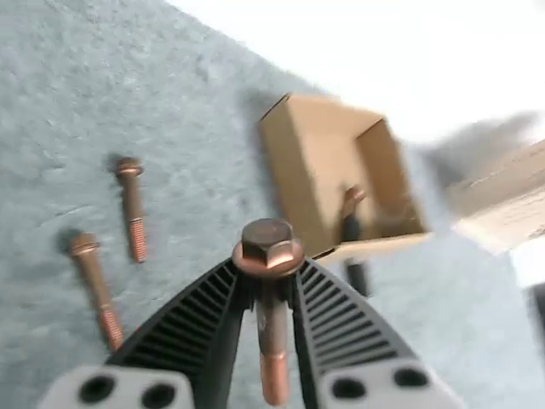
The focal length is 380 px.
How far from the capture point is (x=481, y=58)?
472 mm

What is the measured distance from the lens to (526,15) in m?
0.43

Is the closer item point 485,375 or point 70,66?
point 70,66

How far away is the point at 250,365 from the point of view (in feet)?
0.96

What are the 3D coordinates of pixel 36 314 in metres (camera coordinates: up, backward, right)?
(-0.063, -0.219, -0.134)

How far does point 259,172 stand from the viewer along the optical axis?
15.32 inches

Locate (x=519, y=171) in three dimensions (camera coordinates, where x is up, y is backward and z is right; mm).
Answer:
(45, -543, 347)

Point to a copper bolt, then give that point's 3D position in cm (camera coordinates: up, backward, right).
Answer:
[266, 256], at (-1.5, -11.1, -0.2)

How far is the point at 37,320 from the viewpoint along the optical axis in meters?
0.22

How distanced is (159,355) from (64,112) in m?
0.26

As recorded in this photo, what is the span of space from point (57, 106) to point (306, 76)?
0.31 metres

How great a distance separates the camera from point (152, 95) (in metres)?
0.35

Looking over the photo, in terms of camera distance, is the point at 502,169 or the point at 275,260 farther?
the point at 502,169

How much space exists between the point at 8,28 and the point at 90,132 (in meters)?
0.10

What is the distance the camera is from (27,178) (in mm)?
249

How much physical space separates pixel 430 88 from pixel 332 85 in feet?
0.43

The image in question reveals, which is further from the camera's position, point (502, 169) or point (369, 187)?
point (502, 169)

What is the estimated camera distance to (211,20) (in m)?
0.43
